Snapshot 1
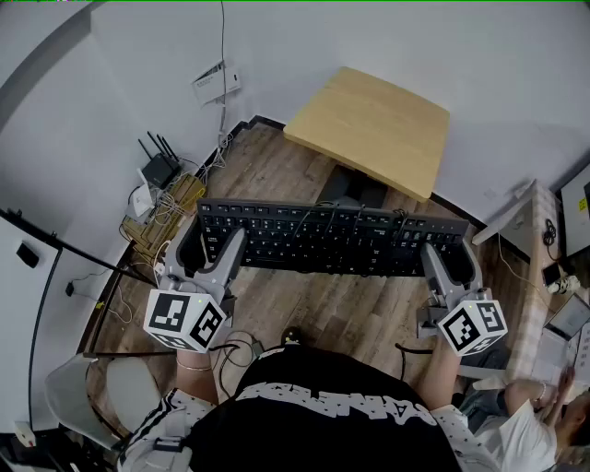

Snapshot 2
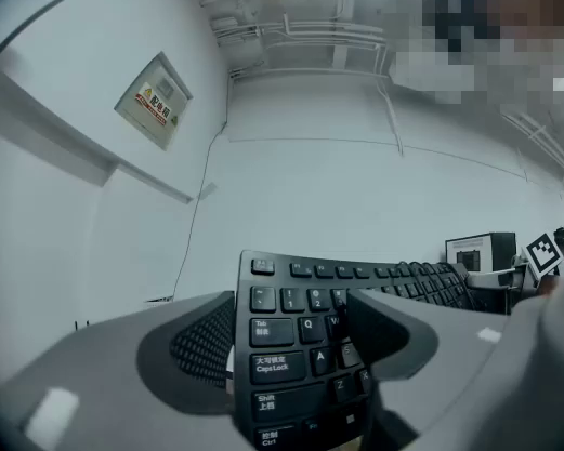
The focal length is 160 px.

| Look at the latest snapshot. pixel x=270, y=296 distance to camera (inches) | 3.6 |
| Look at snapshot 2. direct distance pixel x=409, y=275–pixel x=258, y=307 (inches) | 5.1 |
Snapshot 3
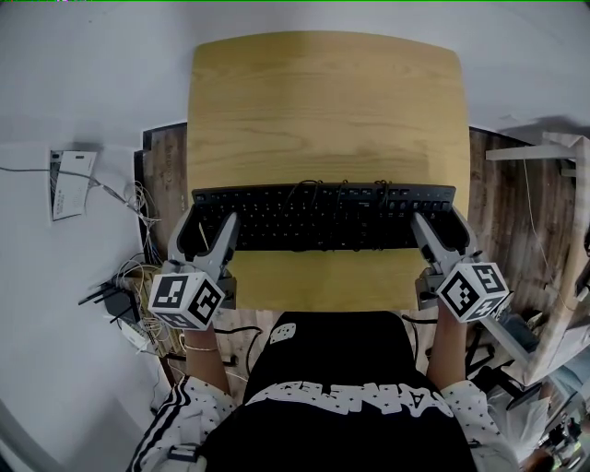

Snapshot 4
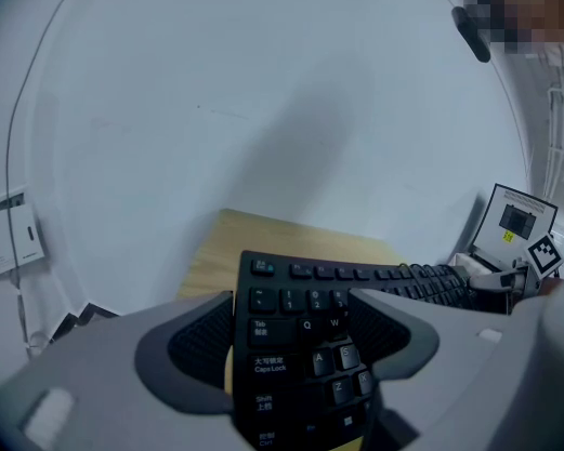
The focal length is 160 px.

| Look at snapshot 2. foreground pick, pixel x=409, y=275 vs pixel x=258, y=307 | pixel x=258, y=307 |
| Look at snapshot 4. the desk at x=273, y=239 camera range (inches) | 14.1 |
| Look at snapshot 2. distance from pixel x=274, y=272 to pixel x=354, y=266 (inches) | 2.3 |
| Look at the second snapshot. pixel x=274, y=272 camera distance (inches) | 4.0 |
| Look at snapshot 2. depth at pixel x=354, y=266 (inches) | 4.4 |
